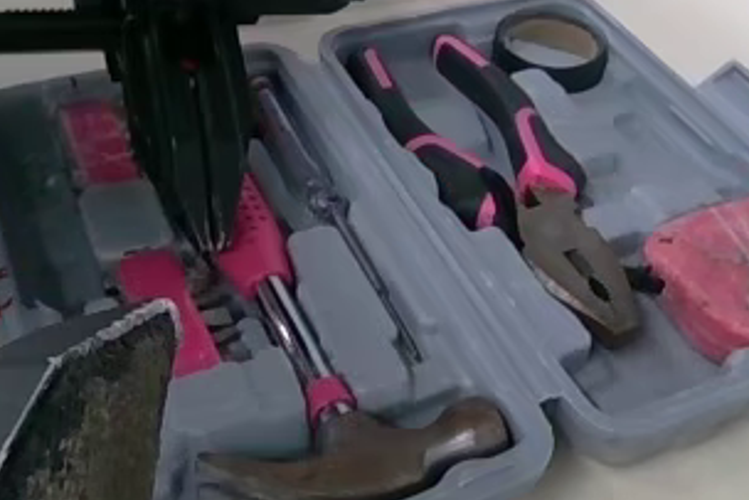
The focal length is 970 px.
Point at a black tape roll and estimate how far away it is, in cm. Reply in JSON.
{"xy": [533, 38], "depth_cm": 37.1}
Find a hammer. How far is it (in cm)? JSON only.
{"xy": [363, 461], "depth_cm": 22.9}
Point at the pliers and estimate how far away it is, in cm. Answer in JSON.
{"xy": [572, 259], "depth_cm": 28.3}
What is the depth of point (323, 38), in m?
0.351
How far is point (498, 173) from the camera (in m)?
0.313
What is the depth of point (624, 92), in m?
0.351
